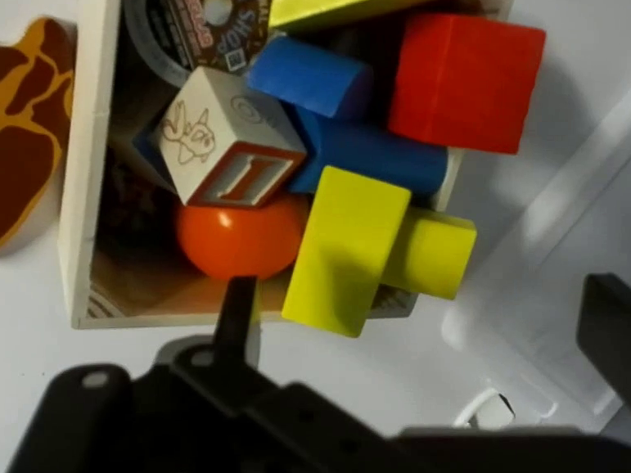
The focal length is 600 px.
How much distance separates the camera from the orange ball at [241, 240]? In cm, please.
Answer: 20.3 cm
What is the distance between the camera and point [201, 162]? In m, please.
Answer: 0.171 m
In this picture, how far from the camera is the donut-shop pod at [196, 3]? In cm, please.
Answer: 17.0 cm
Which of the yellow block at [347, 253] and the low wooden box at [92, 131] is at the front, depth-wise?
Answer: The low wooden box
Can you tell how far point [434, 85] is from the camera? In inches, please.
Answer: 7.1 in
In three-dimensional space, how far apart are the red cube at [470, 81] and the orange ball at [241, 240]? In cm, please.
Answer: 8.9 cm
